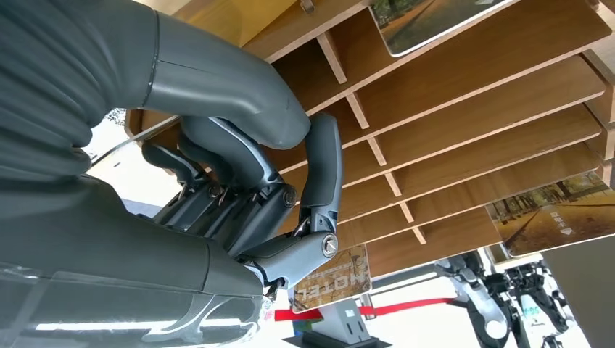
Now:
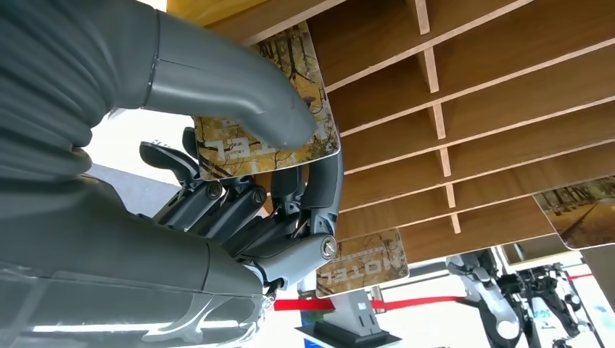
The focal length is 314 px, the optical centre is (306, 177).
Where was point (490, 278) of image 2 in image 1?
[477, 278]
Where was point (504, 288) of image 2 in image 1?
[491, 288]
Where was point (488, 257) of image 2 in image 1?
[474, 258]
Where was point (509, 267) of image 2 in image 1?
[495, 266]
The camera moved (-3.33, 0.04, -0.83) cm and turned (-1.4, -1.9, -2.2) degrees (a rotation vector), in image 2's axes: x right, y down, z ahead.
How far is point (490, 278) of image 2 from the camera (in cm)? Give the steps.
Match in image 1: (477, 278)
Lens distortion: small
Corrected for the turn = (477, 278) rotated by (1.4, 1.9, 2.2) degrees = (485, 278)
Parallax in x = 485 - 490 = -5 px, too small to triangulate
Depth ~ 171.3 cm
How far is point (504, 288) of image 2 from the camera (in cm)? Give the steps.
Match in image 1: (491, 288)
Lens distortion: small
Corrected for the turn = (491, 288) rotated by (1.4, 1.9, 2.2) degrees = (499, 289)
Parallax in x = 499 - 504 = -5 px, too small to triangulate
Depth ~ 173.3 cm
